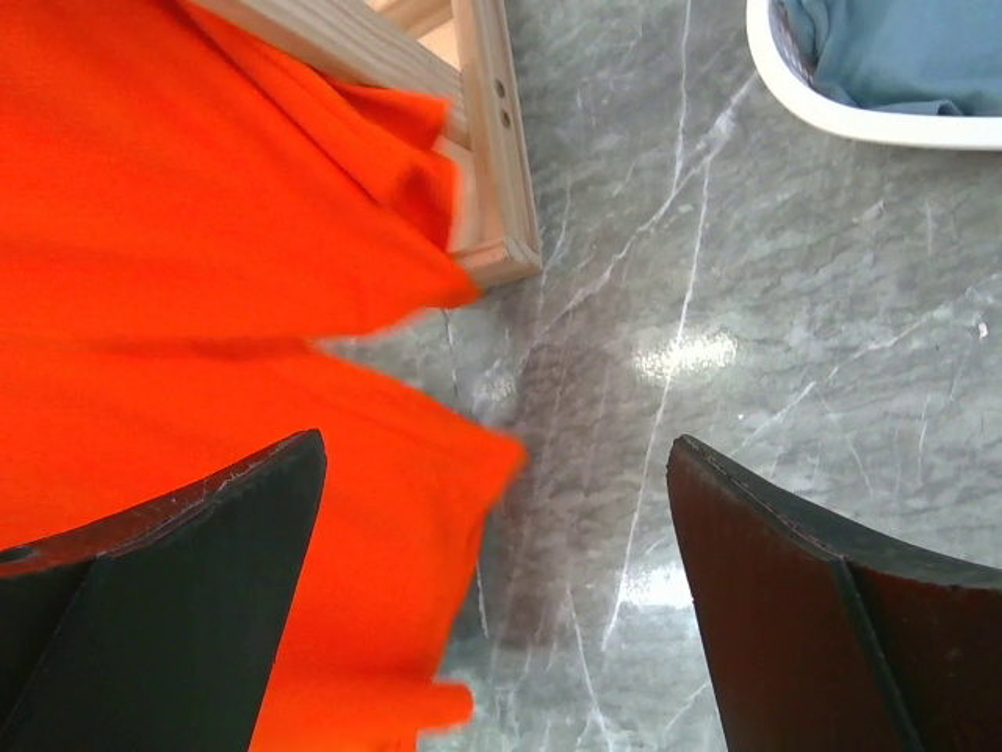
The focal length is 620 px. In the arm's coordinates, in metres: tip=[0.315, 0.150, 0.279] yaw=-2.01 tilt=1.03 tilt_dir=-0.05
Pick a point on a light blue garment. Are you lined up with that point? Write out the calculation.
Light blue garment: pixel (896, 55)
Going straight down, the gripper lands at: (746, 418)
Error right in the picture ≈ 0.084 m
Error up in the picture ≈ 0.176 m
Picture right, in the arm's axes = (cos(yaw), sin(yaw)) = (cos(-2.01), sin(-2.01)) = (-0.425, -0.905)
Picture up, in the arm's axes = (-sin(yaw), cos(yaw)) = (0.905, -0.425)
Move = error right × picture right + error up × picture up = 0.084 × (-0.425, -0.905) + 0.176 × (0.905, -0.425) = (0.124, -0.151) m
Goal = tip + move = (0.315, 0.150) + (0.124, -0.151) = (0.439, -0.001) m
Distance to move = √(0.124² + (-0.151)²) = 0.195 m
Lined up (within 0.02 m)? 0.195 ≥ 0.02, so no
